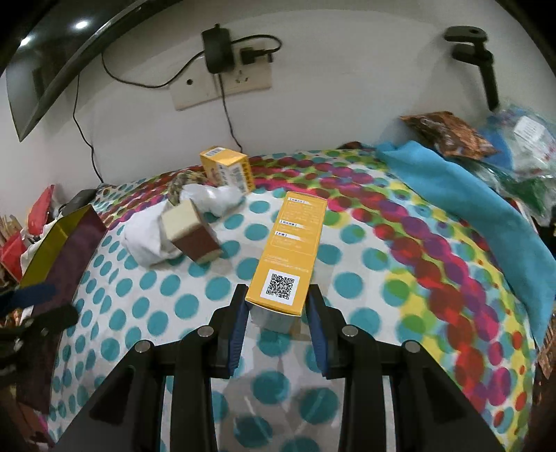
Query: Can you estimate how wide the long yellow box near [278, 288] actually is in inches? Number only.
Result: 1.1
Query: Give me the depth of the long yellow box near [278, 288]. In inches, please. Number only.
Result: 4.2
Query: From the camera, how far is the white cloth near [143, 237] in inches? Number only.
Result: 7.2
